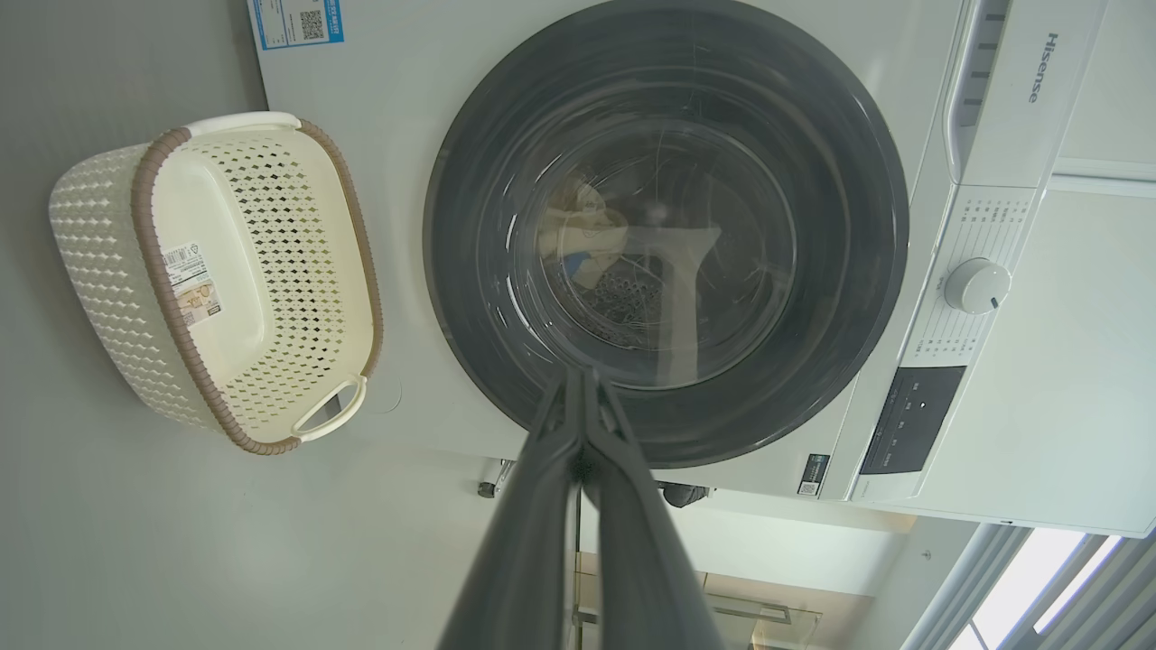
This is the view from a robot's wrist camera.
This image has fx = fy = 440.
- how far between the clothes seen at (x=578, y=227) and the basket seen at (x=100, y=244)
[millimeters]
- 428 millimeters
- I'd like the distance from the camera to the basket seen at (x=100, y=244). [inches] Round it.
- 11 inches
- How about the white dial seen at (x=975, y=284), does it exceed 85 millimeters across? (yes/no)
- No
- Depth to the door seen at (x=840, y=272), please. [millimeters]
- 411 millimeters
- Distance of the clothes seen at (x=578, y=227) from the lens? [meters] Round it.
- 0.55 meters
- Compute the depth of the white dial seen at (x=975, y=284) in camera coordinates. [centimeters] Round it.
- 40 centimeters
